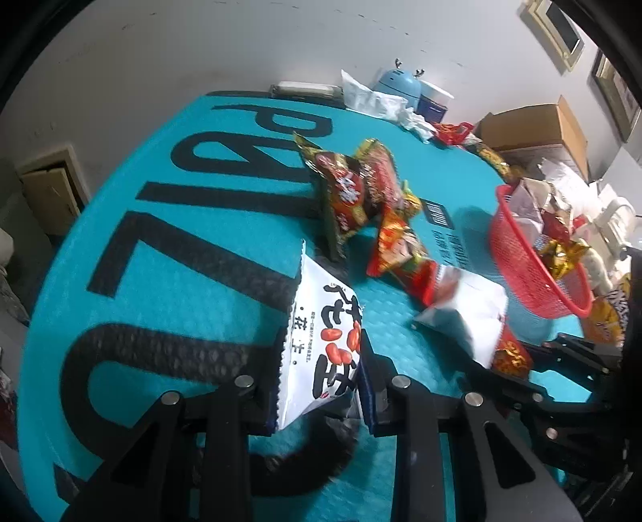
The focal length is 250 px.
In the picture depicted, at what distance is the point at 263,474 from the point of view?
86 mm

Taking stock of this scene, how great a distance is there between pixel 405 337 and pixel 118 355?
17.1 centimetres

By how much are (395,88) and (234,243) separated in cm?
40.3

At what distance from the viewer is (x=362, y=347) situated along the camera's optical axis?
10.3cm

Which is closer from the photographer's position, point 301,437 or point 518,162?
point 301,437

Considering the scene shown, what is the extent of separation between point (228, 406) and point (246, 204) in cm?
14.9

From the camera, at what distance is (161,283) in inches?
4.97

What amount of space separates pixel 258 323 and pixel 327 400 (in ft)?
0.202

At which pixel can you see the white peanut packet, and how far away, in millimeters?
(321, 341), 96 millimeters

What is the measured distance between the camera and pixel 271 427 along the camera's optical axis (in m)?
0.067

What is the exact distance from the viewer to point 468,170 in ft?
1.116

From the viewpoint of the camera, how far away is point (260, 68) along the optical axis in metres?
0.336

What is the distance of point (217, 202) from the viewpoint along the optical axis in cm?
17.3

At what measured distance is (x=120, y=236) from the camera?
133mm

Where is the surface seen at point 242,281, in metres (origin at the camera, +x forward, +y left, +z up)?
(0.142, 0.046, -0.006)

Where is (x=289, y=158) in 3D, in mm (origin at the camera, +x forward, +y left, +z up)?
(227, 31, 112)

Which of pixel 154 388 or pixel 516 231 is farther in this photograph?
pixel 516 231

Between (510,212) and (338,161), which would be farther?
(510,212)
